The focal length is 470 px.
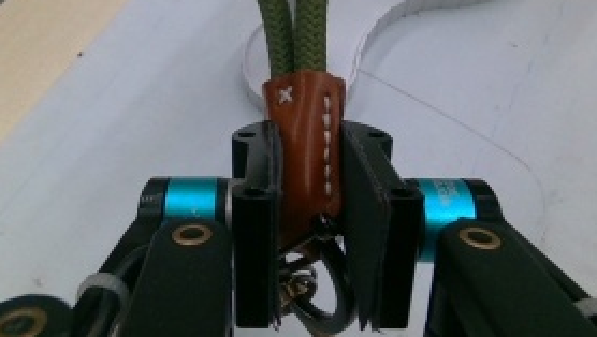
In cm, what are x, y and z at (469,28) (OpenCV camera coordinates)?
(9.0, -7.4, 25.0)

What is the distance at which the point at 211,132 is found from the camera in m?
0.230

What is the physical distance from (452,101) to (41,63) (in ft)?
0.753

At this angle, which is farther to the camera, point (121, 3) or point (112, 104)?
point (121, 3)

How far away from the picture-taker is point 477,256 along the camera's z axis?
0.071 metres

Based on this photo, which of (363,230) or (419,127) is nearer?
(363,230)

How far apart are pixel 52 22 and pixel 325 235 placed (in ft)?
0.837

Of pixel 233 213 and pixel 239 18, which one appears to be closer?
pixel 233 213

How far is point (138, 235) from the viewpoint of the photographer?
8.0 centimetres

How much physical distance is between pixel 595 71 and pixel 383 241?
222 millimetres

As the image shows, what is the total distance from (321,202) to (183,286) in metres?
0.039

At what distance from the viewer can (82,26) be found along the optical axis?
0.872ft

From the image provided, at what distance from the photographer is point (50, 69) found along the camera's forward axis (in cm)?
25.8

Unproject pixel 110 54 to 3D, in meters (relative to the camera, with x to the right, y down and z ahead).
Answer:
(-0.102, -0.062, 0.242)

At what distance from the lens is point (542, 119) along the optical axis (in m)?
0.235

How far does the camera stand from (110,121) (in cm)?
23.1

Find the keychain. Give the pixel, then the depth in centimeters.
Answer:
[301, 134], 9.5 centimeters

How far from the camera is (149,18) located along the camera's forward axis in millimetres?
249
